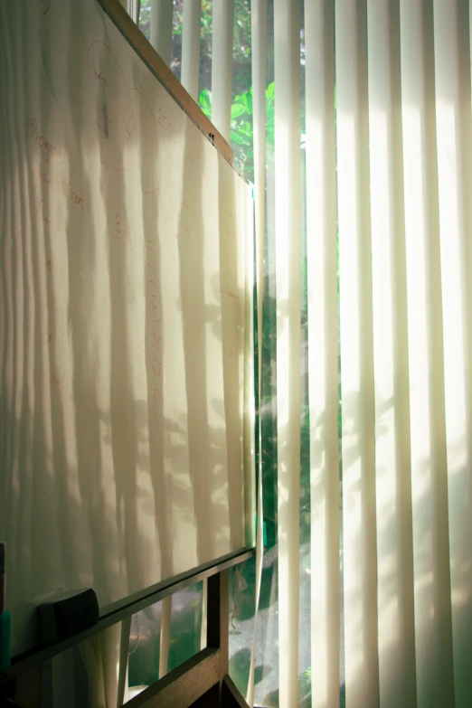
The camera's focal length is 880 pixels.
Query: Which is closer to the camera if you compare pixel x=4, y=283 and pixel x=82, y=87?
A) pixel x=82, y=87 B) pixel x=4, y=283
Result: B) pixel x=4, y=283
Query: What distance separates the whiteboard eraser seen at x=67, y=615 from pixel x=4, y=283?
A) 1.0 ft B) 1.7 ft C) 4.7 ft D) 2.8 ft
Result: B) 1.7 ft
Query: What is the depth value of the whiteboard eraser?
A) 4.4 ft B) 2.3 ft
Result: A) 4.4 ft
